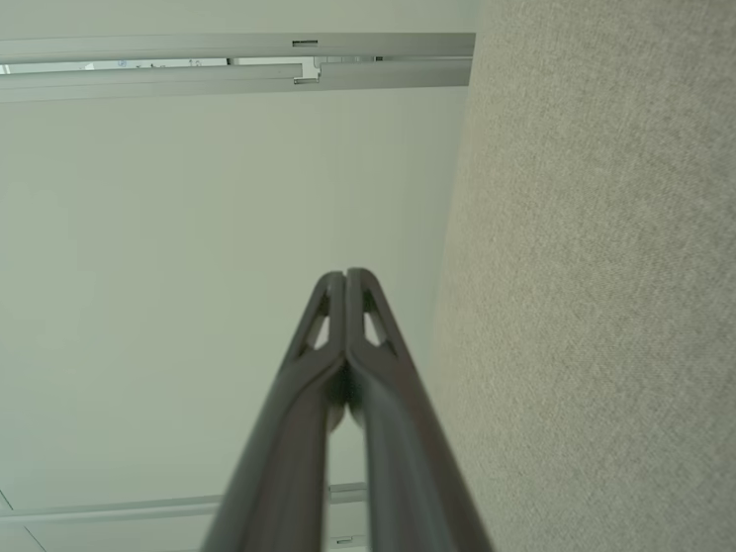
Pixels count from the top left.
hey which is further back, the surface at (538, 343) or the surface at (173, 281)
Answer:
surface at (173, 281)
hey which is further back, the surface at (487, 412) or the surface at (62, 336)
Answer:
surface at (62, 336)
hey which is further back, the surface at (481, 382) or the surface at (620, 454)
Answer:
surface at (481, 382)
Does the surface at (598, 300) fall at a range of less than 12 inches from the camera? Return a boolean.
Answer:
true
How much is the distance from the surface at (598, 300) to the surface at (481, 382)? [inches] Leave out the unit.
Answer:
6.4
